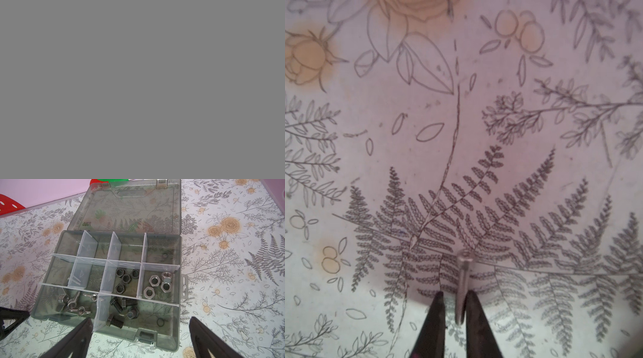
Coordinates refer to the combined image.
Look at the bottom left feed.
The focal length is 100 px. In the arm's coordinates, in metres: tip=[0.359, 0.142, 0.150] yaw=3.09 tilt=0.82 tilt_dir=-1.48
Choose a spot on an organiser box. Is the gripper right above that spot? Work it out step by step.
Organiser box: at (175, 333)
Spot straight below the gripper: (150, 314)
Gap right in the image ≈ 0.046 m
Gap up in the image ≈ -0.026 m
Image right, in the arm's axes = (cos(yaw), sin(yaw)) = (cos(3.09), sin(3.09)) = (-0.999, 0.052)
Image up, in the arm's axes = (-sin(yaw), cos(yaw)) = (-0.052, -0.999)
Move = gap right × image right + gap up × image up = 0.046 × (-0.999, 0.052) + (-0.026) × (-0.052, -0.999) = (-0.045, 0.028) m
Target = tip + move = (0.359, 0.142) + (-0.045, 0.028) = (0.314, 0.170) m
Length of the move = √((-0.045)² + 0.028²) = 0.053 m
Lined up (within 0.02 m)? 0.053 ≥ 0.02, so no
